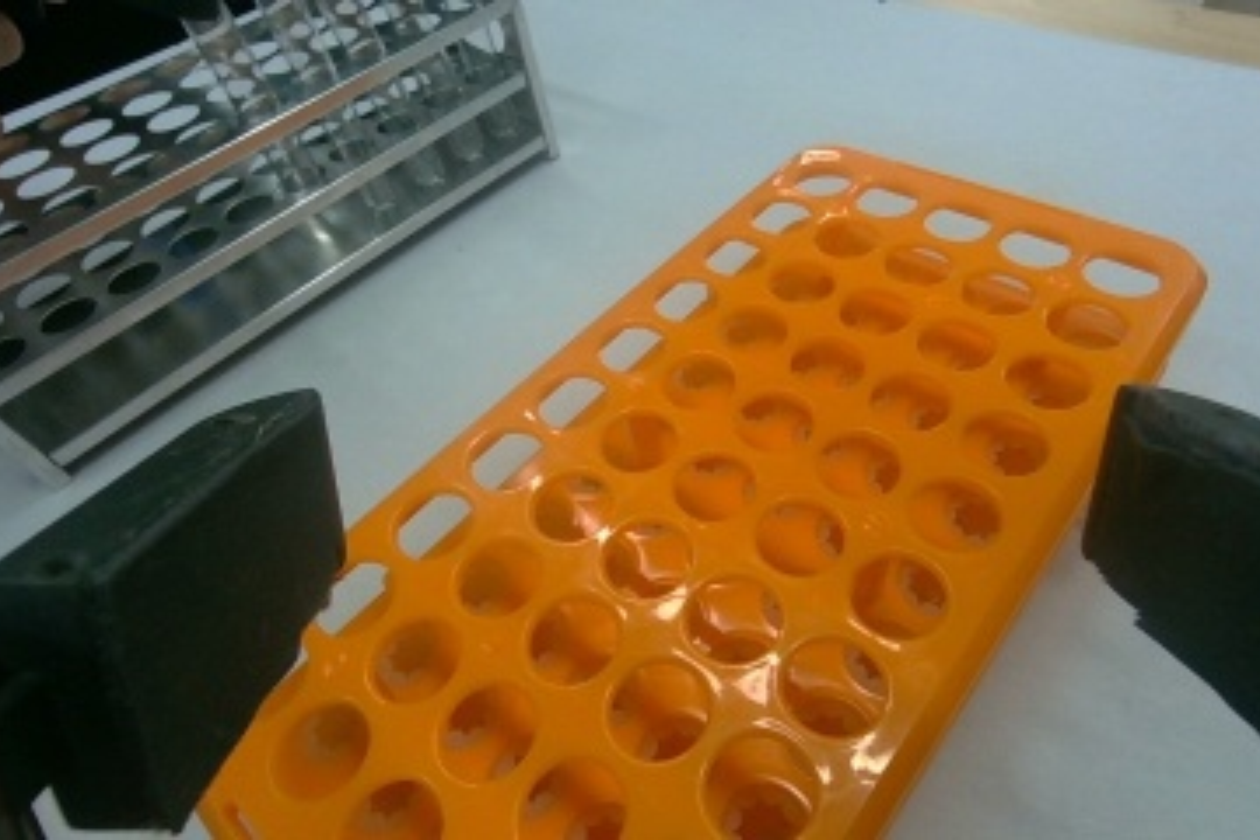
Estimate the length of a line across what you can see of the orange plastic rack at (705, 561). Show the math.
True size ≈ 12.1 cm
Edges: (488, 415), (961, 701)
Size in the image = √((961 − 488)² + (701 − 415)²) = 553 px
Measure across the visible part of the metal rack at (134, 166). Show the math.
True size ≈ 11.1 cm
Edges: (139, 74), (296, 310)
Size in the image = √((296 − 139)² + (310 − 74)²) = 283 px
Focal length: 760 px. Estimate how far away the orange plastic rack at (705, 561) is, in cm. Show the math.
Distance from the camera = focal length × true size / size in the image = 760 × 12.1 / 553 = 16.6 cm
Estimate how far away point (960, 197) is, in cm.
22.1
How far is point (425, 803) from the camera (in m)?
0.13
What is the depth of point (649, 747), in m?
0.14
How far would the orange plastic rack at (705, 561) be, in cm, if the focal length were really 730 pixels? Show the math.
Distance from the camera = focal length × true size / size in the image = 730 × 12.1 / 553 = 16.0 cm
